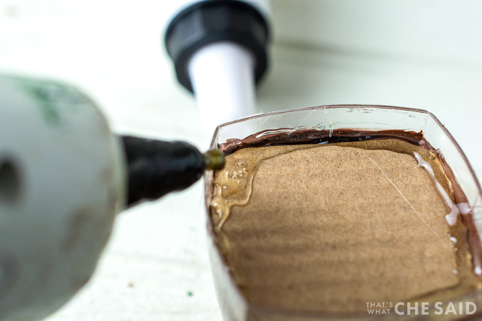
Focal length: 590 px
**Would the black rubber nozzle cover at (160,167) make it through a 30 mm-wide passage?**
Yep

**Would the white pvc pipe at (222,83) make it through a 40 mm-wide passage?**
Yep

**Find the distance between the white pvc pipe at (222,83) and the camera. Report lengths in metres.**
0.223 m

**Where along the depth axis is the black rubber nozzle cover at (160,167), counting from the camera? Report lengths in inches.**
5.5 in

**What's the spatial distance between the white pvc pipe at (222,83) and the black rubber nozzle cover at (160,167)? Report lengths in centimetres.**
9.0 cm

